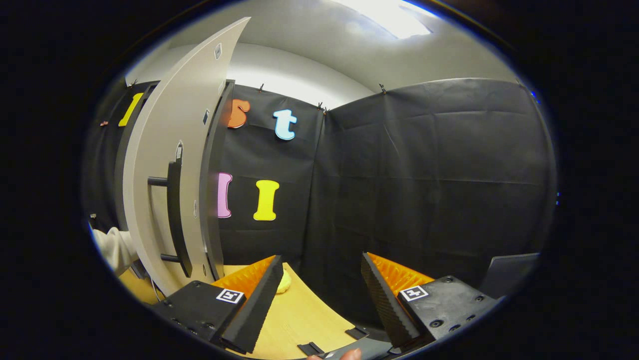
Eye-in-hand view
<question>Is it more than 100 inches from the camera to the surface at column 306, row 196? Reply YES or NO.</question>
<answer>NO.</answer>
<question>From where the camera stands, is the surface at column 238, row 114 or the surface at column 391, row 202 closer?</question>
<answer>surface at column 391, row 202</answer>
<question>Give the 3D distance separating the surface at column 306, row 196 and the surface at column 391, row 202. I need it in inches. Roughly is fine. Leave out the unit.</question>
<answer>26</answer>
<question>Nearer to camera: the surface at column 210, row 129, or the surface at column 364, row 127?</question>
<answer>surface at column 210, row 129</answer>
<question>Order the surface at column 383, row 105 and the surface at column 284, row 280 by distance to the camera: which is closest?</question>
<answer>surface at column 284, row 280</answer>
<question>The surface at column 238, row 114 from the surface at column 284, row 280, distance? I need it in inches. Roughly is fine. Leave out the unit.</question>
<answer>43</answer>
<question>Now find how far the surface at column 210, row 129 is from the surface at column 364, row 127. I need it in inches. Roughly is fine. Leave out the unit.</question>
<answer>30</answer>
